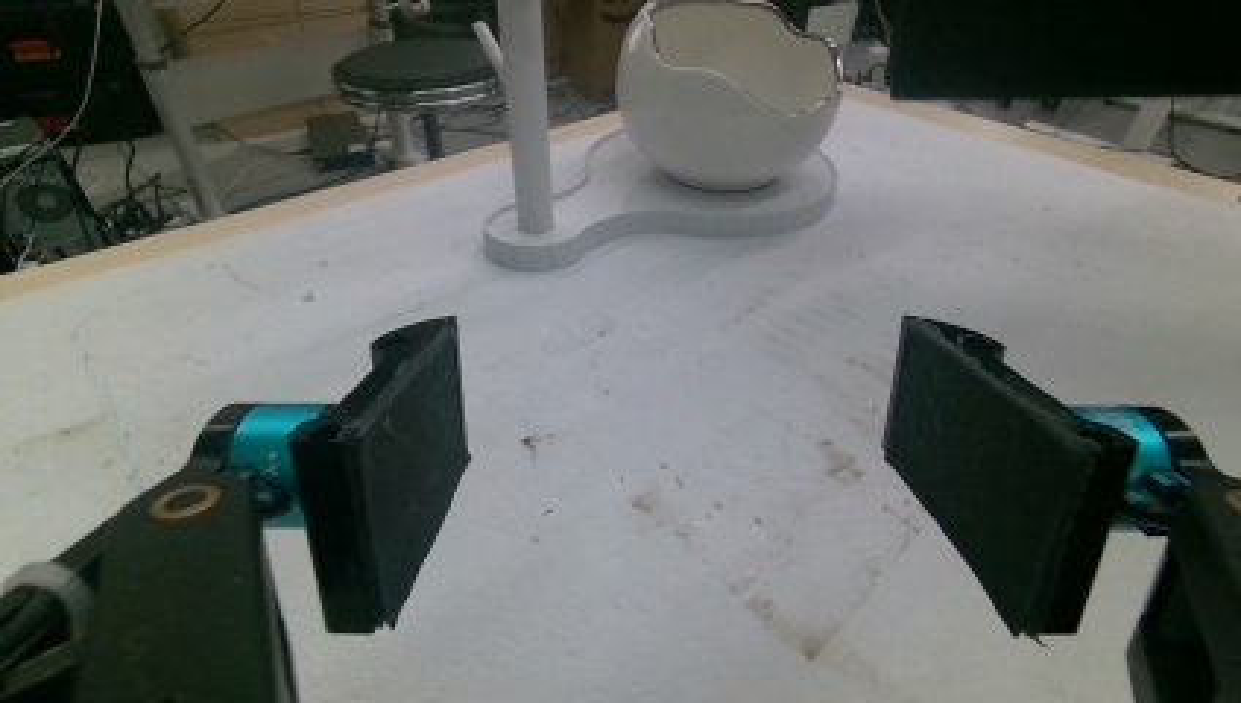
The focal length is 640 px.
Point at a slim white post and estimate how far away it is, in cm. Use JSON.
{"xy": [537, 168], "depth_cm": 32.9}
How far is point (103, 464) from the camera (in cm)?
22.9
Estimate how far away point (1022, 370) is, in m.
0.28
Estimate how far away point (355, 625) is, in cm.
7.6
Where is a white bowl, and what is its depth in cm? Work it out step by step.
Pixel: (730, 57)
Endpoints: (619, 95), (838, 95)
Apparent span = 838 - 619 = 219 px
Actual span ≈ 12.9 cm
Distance = focal length × actual span / apparent span = 640 × 12.9 / 219 = 37.7 cm
